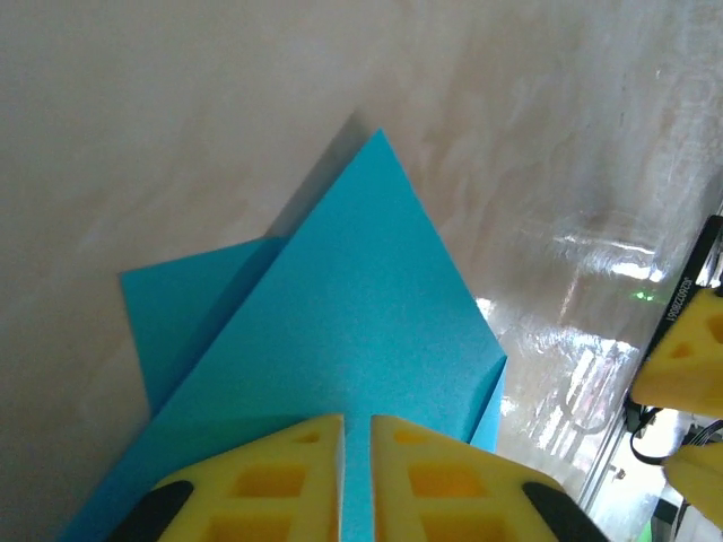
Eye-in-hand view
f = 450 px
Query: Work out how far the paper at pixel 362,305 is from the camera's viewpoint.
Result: ~9.0 cm
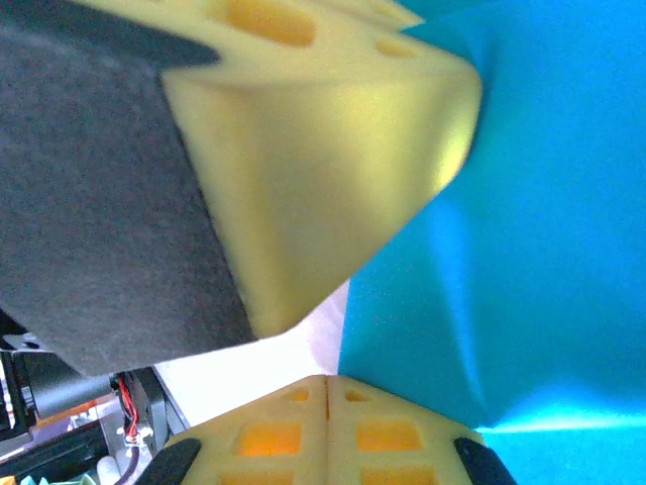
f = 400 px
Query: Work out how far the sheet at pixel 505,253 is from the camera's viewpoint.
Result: ~5.6 cm
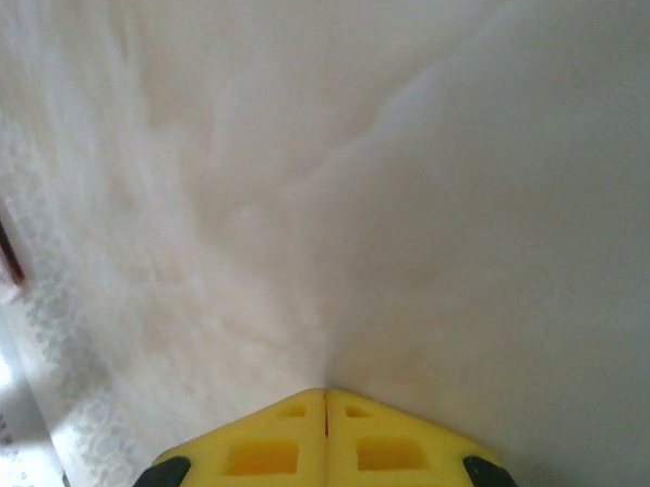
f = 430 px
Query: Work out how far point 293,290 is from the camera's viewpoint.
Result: ~9.1 cm
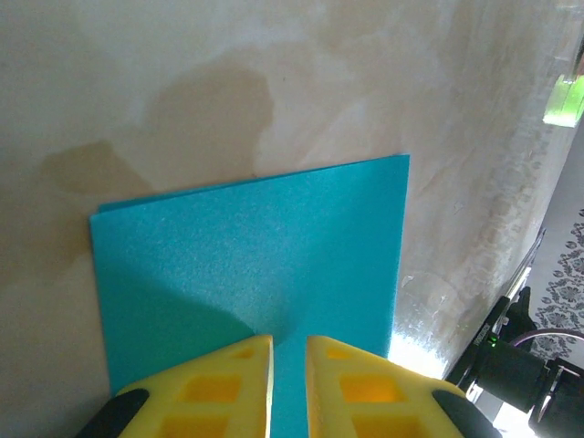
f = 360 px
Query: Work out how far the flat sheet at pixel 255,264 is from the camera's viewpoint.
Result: ~8.1 cm
